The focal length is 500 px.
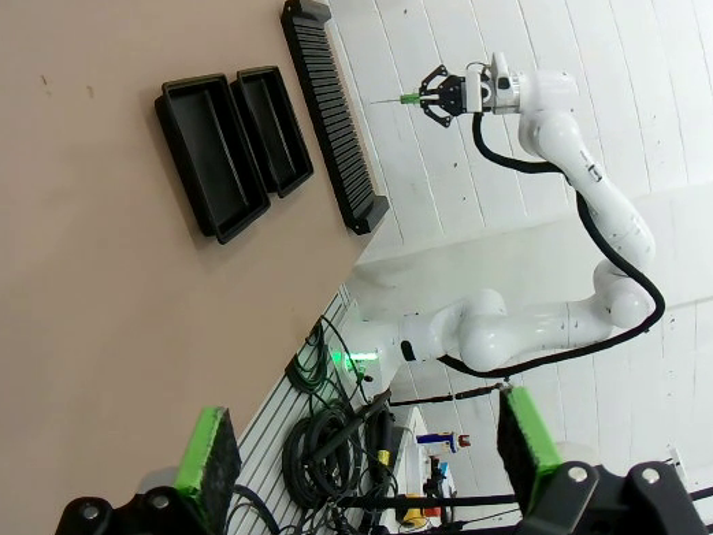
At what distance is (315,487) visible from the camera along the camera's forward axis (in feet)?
2.934

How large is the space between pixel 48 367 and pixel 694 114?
7.510 feet

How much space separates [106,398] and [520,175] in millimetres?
1958

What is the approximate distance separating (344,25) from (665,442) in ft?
9.327

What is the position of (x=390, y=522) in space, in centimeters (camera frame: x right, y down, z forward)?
(8.1, 64.6, 113.9)

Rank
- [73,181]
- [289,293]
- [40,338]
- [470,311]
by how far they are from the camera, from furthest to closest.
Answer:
[470,311], [289,293], [73,181], [40,338]

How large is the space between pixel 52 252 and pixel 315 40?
744 mm

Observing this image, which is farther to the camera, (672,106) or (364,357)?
(672,106)

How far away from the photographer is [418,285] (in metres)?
2.290

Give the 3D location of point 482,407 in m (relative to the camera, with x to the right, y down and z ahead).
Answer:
(0.663, 0.745, 2.501)

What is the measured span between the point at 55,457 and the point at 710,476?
3376 mm

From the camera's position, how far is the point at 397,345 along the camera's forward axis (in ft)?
3.725

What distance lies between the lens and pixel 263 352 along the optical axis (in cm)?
62.6

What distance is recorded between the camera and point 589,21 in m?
1.685

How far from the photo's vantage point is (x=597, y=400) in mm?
2397

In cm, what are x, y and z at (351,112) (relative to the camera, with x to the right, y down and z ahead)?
(-1.5, -36.1, 111.9)

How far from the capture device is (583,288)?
2047 millimetres

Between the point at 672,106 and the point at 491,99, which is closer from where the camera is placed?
the point at 491,99

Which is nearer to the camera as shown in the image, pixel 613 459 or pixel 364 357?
pixel 364 357

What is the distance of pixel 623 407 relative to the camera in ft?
7.785

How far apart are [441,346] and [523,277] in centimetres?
115.5

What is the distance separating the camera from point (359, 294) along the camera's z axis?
7.871 ft

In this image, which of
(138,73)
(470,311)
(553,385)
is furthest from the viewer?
(553,385)
